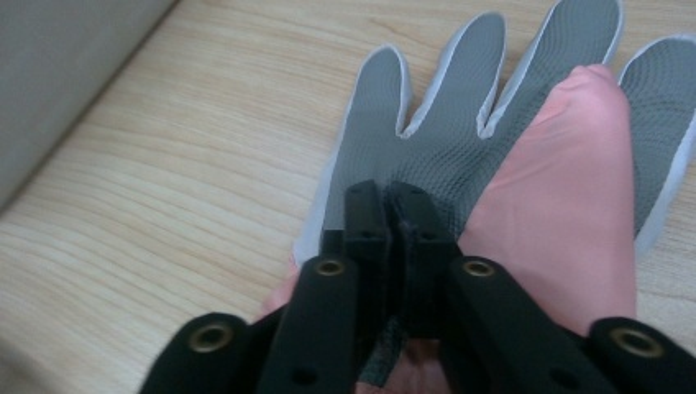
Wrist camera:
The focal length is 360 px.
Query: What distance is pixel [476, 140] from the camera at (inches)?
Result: 4.8 in
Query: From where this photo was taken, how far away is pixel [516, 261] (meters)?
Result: 0.095 m
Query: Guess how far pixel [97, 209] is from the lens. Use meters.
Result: 0.166 m
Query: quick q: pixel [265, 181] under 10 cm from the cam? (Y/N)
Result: N
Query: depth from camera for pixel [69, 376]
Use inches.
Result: 5.2 in
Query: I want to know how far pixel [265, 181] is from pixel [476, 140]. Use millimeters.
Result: 88 mm
